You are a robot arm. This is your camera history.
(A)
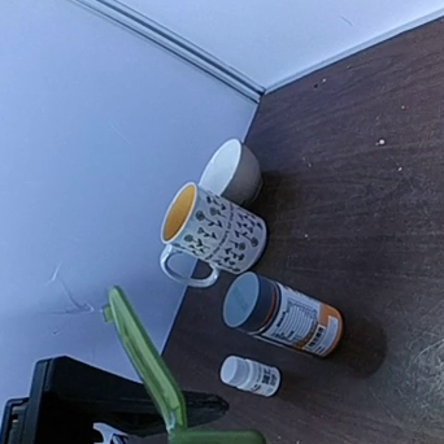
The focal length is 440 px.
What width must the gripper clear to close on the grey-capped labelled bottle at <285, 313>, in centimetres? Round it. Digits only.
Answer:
5
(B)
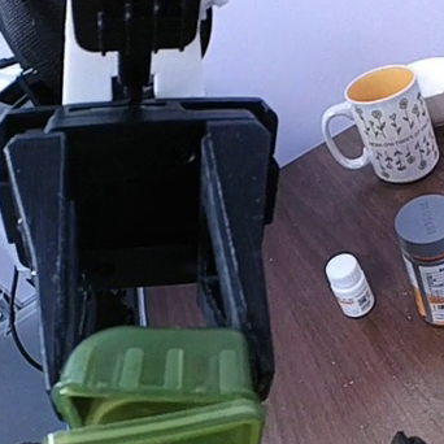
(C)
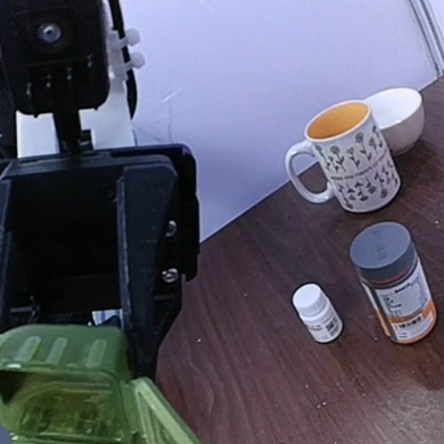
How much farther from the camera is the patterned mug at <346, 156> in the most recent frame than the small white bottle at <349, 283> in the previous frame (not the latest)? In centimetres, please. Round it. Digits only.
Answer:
11
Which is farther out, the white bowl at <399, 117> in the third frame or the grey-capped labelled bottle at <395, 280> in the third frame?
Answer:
white bowl
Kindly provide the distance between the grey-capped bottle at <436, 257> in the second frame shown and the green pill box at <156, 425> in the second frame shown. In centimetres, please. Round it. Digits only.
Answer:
28
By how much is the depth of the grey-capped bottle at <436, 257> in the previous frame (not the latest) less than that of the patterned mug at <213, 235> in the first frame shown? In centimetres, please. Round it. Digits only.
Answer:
26
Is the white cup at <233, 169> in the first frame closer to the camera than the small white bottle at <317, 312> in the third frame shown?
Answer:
no
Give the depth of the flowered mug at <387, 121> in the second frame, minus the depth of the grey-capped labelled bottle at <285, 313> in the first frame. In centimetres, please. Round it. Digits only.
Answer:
7
